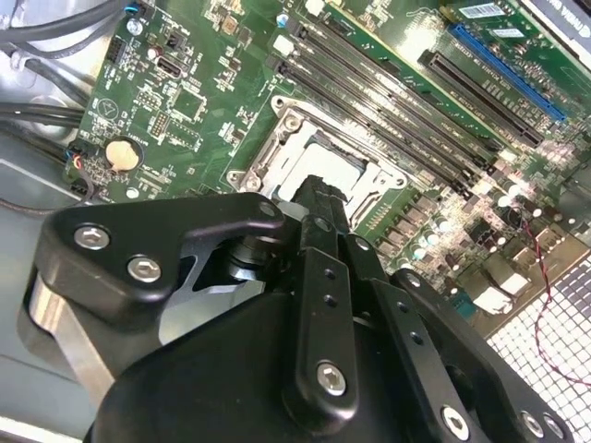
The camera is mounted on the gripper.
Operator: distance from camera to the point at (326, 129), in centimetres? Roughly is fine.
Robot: 22 cm
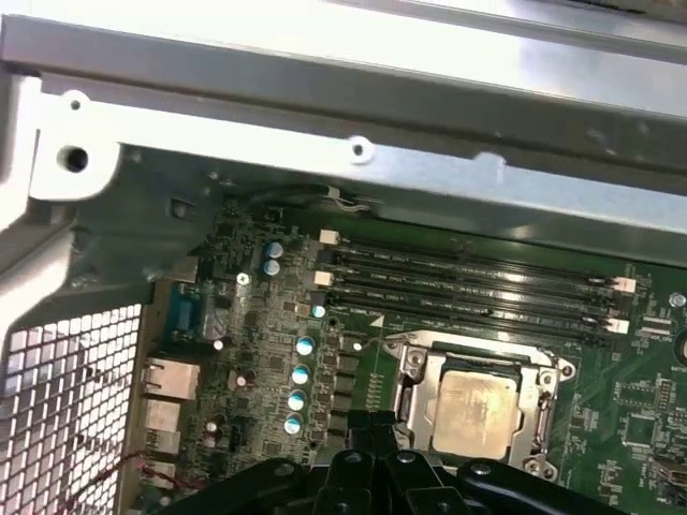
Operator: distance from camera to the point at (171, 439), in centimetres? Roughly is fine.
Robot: 21 cm
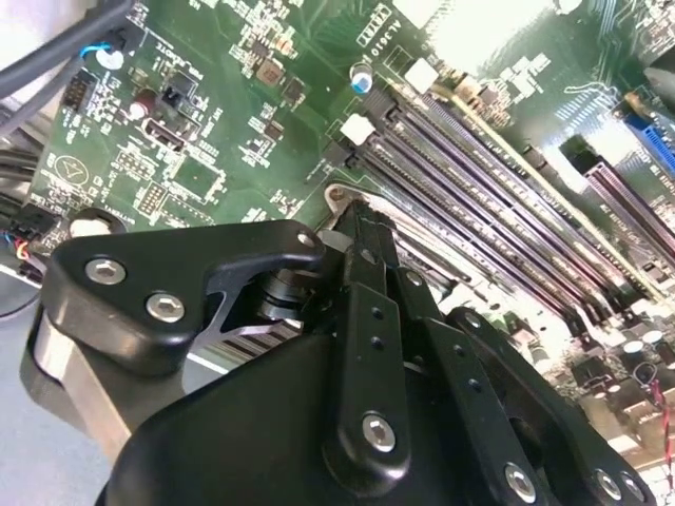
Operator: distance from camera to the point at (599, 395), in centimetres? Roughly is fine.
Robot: 22 cm
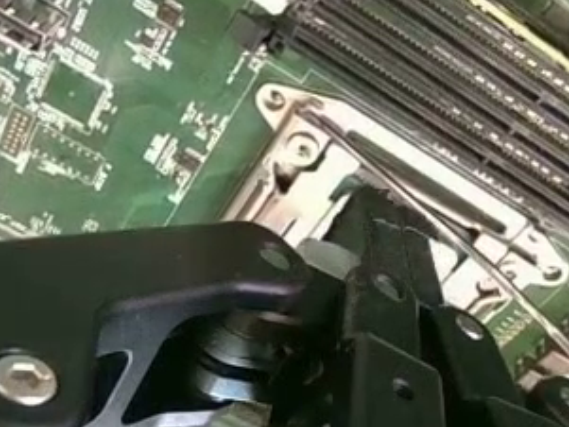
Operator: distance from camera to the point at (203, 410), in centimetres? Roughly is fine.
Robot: 11 cm
